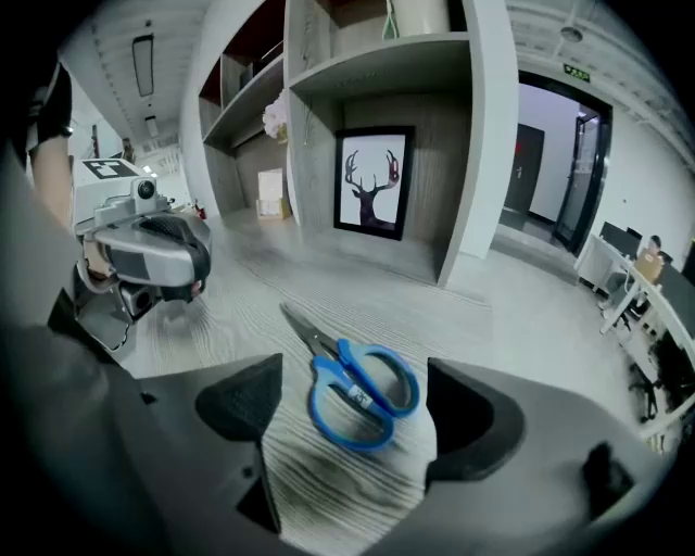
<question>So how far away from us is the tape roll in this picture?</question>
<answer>I can't spot any tape roll.</answer>
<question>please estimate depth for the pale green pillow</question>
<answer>I can't see the pale green pillow here.</answer>
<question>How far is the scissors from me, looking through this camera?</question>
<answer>0.094 metres from the camera.</answer>
